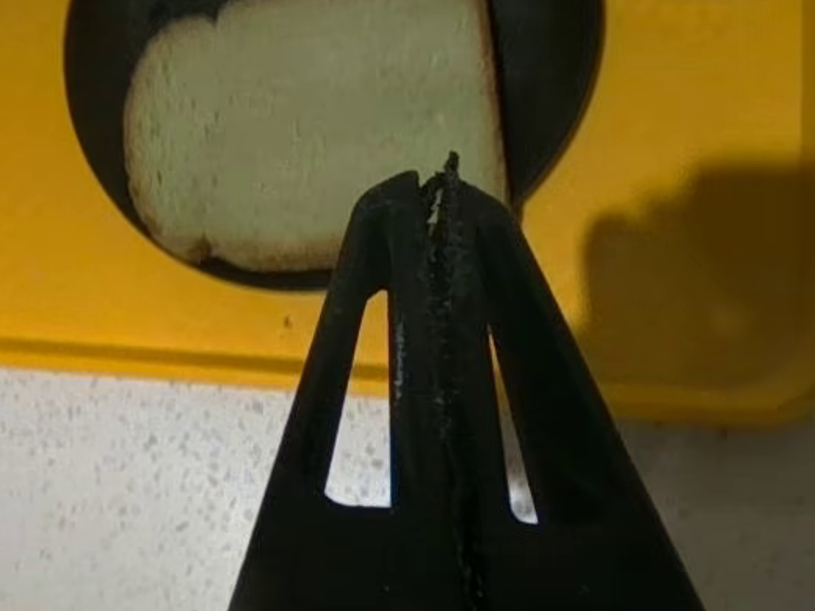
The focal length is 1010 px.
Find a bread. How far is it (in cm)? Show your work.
Position in the image: (315, 91)
Endpoints: (127, 162), (496, 89)
Apparent span = √((496 − 127)² + (162 − 89)²) = 376 px
Actual span ≈ 13.6 cm
Depth = focal length × actual span / apparent span = 1010 × 13.6 / 376 = 36.5 cm
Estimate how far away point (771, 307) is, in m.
0.34
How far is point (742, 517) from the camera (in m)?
0.34
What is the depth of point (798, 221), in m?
0.34
